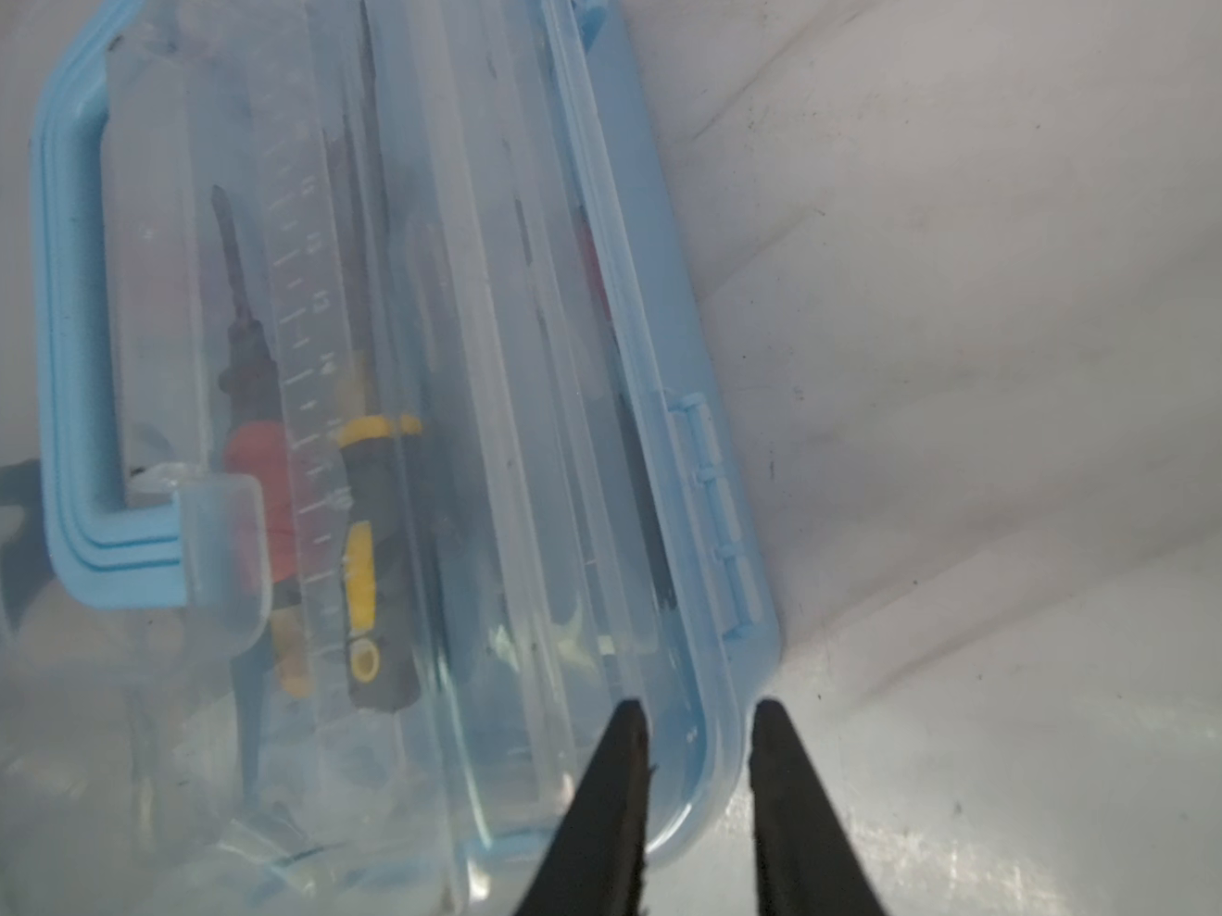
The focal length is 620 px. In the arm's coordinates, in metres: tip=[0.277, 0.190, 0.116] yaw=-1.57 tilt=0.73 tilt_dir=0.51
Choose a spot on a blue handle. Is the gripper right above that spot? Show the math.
Blue handle: pixel (114, 545)
Spot straight below the gripper: (822, 615)
Error right in the image ≈ -0.117 m
Error up in the image ≈ 0.025 m
Image right, in the arm's axes = (cos(yaw), sin(yaw)) = (cos(-1.57), sin(-1.57)) = (0.001, -1.000)
Image up, in the arm's axes = (-sin(yaw), cos(yaw)) = (1.000, 0.001)
Move = error right × image right + error up × image up = -0.117 × (0.001, -1.000) + 0.025 × (1.000, 0.001) = (0.025, 0.117) m
Goal = tip + move = (0.277, 0.190) + (0.025, 0.117) = (0.302, 0.307) m
Length of the move = √(0.025² + 0.117²) = 0.120 m
Lined up (within 0.02 m)? 0.120 ≥ 0.02, so no
